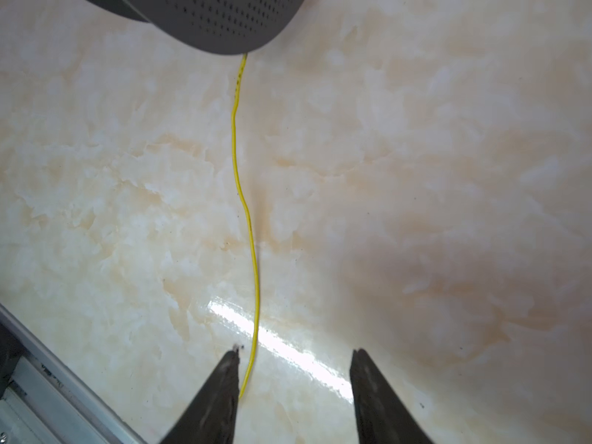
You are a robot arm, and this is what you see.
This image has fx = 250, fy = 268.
What distance is the grey spool @ x=222, y=26 from the robot's fingertips? Measure in m. Digits only. 0.149
